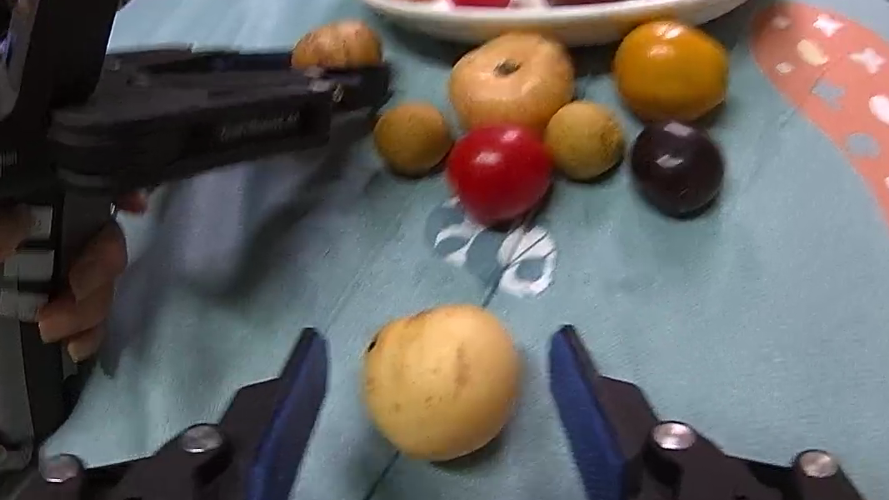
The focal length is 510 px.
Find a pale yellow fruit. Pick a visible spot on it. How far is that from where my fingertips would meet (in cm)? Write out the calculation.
Where the fingertips would meet: pixel (444, 349), depth: about 12.9 cm
Pale yellow fruit: pixel (441, 382), depth: about 10.4 cm
Forward = object depth - fingertip depth = 10.4 - 12.9 = -2.5 cm
Right of the fingertips: about -0.1 cm
Down from the fingertips: about 0.0 cm
Total distance = sqrt(forward^2 + right^2 + down^2) = sqrt((-2.5)^2 + (-0.1)^2 + 0.0^2) = 2.5 cm
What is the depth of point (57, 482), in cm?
5.5
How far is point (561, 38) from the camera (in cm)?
18.6
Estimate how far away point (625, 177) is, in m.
0.166
